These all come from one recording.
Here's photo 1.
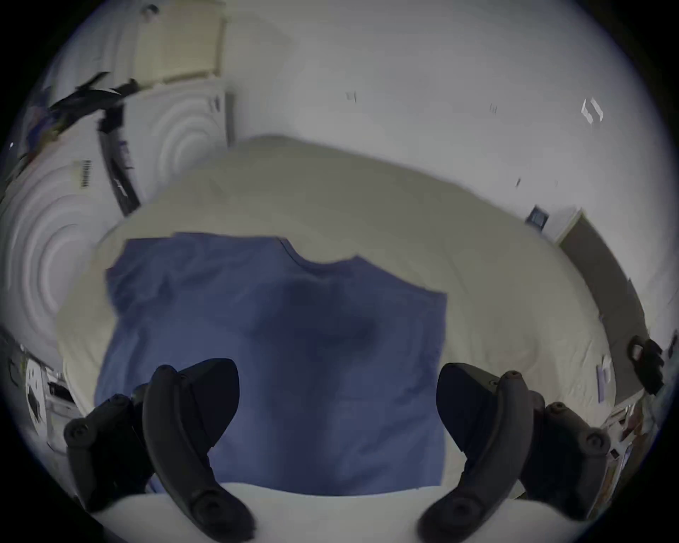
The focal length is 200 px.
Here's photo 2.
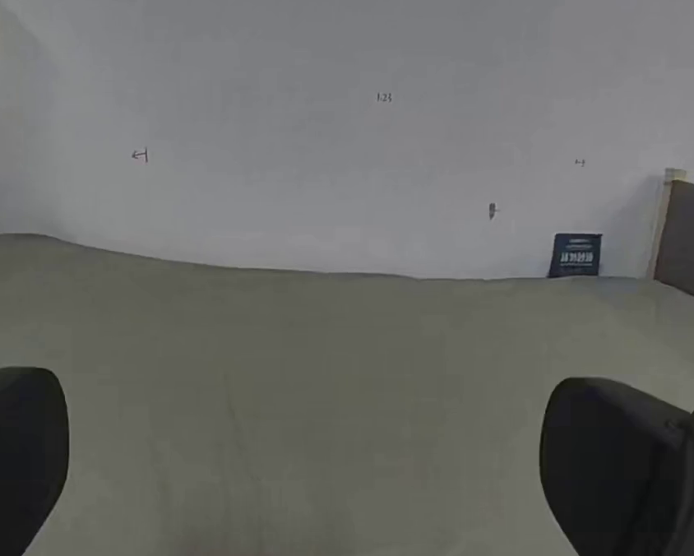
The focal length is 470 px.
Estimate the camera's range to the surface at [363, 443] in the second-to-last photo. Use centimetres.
About 17 centimeters from the camera.

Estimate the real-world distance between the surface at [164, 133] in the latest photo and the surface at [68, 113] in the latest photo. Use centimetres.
29 centimeters

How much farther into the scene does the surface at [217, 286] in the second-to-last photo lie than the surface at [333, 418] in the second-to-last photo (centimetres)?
About 8 centimeters.

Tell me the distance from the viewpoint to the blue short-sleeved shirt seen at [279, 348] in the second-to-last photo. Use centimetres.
The depth is 22 centimeters.

